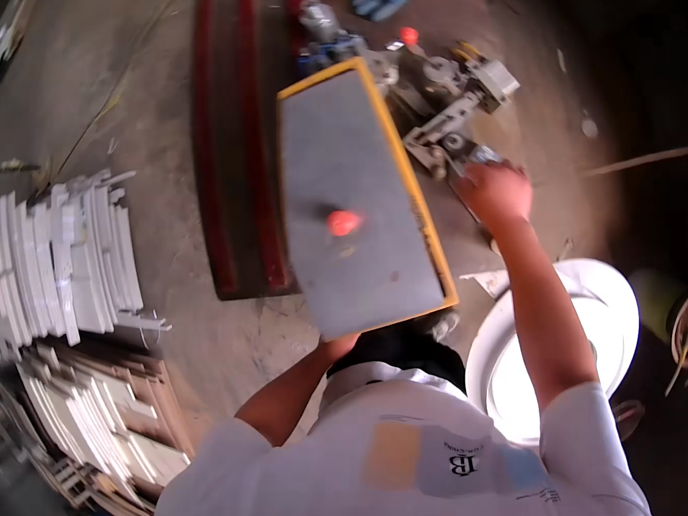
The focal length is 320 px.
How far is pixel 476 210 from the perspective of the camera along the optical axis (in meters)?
0.429

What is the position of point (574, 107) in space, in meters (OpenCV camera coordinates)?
(1.081, -0.734, 1.082)

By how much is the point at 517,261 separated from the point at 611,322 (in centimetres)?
42.4

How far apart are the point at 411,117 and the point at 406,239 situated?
314mm

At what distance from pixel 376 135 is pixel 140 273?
1968 millimetres

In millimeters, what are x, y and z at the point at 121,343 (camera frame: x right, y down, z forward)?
(-1616, 599, 1790)

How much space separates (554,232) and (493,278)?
98.7 centimetres

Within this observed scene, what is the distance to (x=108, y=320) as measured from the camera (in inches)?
47.44

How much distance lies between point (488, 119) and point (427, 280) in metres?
0.396

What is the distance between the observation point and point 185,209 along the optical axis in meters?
1.560

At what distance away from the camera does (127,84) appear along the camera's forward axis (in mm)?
1506

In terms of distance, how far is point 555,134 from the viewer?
116.4 centimetres

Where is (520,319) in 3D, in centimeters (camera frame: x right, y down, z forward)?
(23.7, 8.4, 37.3)

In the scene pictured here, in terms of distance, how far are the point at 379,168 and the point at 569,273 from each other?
507 mm

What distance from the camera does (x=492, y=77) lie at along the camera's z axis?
0.443m

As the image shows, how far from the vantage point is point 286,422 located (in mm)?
474

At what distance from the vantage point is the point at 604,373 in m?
0.537

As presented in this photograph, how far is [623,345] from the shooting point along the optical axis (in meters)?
0.520
